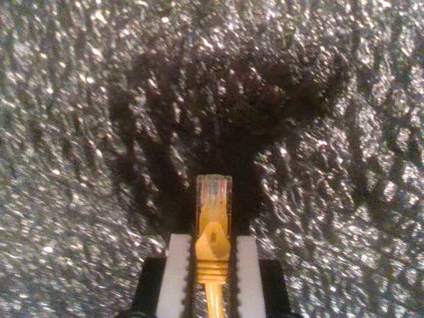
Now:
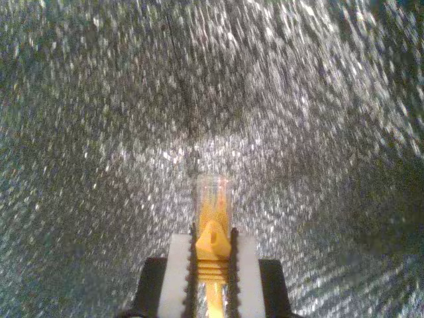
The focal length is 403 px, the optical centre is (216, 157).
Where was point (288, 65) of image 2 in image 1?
out of view
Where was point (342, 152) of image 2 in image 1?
out of view
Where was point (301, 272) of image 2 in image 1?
out of view
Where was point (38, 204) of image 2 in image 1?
out of view
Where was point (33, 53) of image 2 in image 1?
out of view
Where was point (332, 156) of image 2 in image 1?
out of view
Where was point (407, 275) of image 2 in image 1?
out of view
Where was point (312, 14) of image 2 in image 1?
out of view
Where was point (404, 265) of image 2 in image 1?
out of view
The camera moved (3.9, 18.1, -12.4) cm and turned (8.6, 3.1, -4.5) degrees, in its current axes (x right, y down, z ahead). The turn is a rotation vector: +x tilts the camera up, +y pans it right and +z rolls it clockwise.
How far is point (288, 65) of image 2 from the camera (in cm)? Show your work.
In image 1: out of view, so can't triangulate
Estimated depth ≈ 28.6 cm
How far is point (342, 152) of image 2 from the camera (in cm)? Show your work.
In image 1: out of view, so can't triangulate
Estimated depth ≈ 30.7 cm
